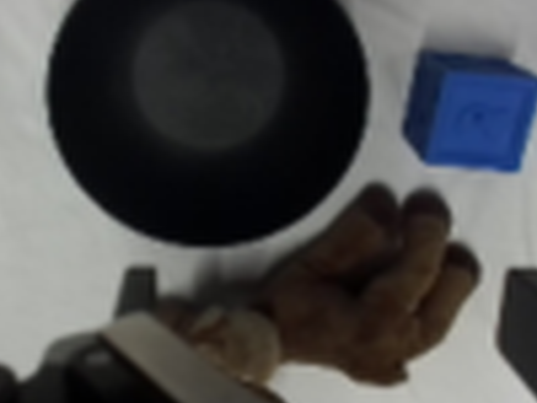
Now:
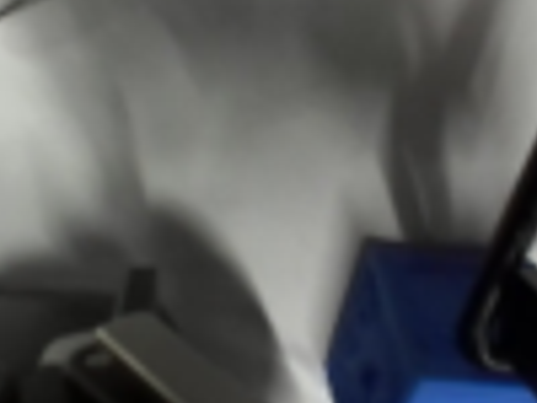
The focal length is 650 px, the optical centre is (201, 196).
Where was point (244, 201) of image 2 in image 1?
out of view
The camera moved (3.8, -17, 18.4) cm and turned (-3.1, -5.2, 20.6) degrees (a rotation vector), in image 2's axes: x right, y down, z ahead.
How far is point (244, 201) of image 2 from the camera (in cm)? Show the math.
Same point in image 1: out of view, so can't triangulate
Estimated depth: about 18.8 cm
